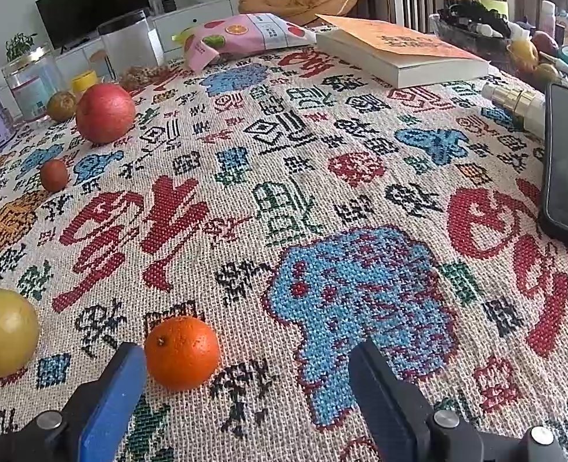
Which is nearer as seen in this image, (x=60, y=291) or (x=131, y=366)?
(x=131, y=366)

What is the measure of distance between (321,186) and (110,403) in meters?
0.190

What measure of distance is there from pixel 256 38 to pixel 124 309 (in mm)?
435

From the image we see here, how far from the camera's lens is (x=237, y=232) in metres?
0.214

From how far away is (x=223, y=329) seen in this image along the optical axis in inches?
6.56

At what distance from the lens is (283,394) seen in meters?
0.139

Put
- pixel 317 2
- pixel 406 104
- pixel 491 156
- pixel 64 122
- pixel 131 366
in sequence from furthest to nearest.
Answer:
1. pixel 317 2
2. pixel 64 122
3. pixel 406 104
4. pixel 491 156
5. pixel 131 366

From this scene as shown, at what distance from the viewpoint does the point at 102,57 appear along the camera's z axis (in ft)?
7.225

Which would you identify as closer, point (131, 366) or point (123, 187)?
point (131, 366)

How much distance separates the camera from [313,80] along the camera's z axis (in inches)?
14.92

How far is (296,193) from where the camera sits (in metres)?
0.236

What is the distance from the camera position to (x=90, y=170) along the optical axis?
12.34 inches

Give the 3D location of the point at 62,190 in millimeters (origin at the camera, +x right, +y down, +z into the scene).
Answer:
(-211, -42, 296)

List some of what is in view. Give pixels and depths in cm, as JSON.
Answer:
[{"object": "yellow-green fruit", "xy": [0, 332], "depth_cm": 13.8}, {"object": "orange", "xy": [183, 352], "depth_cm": 13.5}, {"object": "book", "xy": [402, 50], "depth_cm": 34.1}, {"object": "snack bag", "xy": [246, 33], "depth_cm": 46.5}]

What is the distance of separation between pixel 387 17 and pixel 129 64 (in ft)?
7.126

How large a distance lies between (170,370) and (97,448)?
2.74 inches

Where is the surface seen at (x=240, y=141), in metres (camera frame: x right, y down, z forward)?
(-0.035, -0.074, 0.287)

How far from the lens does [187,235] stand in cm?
22.0
